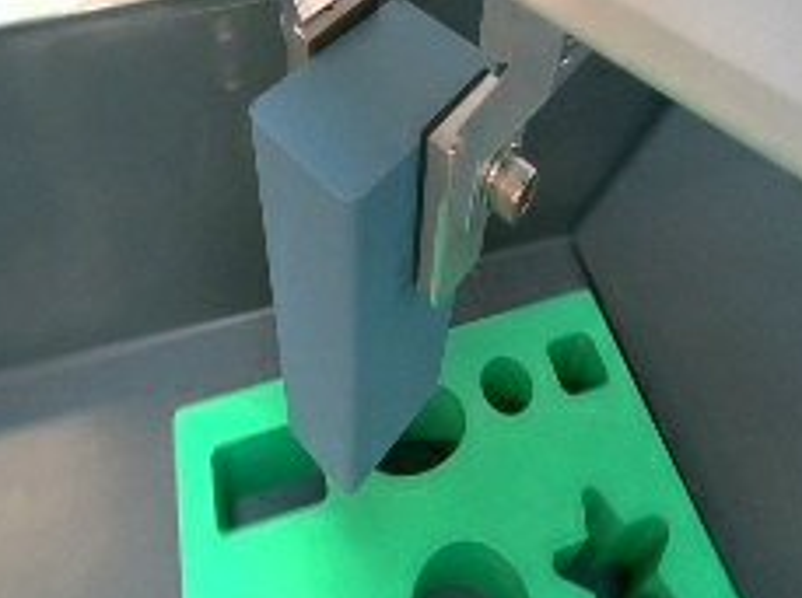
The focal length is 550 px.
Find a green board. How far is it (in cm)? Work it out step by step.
Pixel: (537, 480)
Edges: (184, 559), (705, 534)
Apparent size = √((705 − 184)² + (559 − 534)²) = 522 px
Physical size ≈ 23.3 cm
Depth = focal length × physical size ÷ apparent size = 550 × 23.3 ÷ 522 = 24.5 cm
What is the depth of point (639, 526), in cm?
25.1
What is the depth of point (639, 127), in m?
0.35
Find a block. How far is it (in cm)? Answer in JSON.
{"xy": [337, 141], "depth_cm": 11.2}
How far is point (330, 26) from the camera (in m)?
0.12
